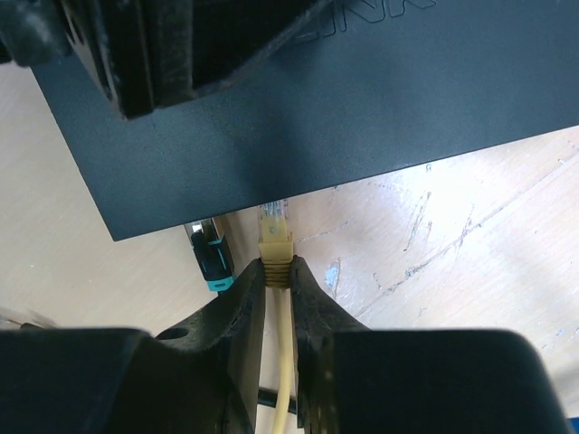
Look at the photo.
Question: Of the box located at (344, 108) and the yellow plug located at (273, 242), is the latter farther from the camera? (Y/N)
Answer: Y

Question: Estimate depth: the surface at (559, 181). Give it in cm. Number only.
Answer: 14.1

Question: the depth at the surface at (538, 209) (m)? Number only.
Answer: 0.145

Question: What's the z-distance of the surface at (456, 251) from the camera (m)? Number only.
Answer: 0.152

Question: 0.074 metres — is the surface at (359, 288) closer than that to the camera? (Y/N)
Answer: N

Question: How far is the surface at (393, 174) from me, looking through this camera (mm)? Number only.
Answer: 141

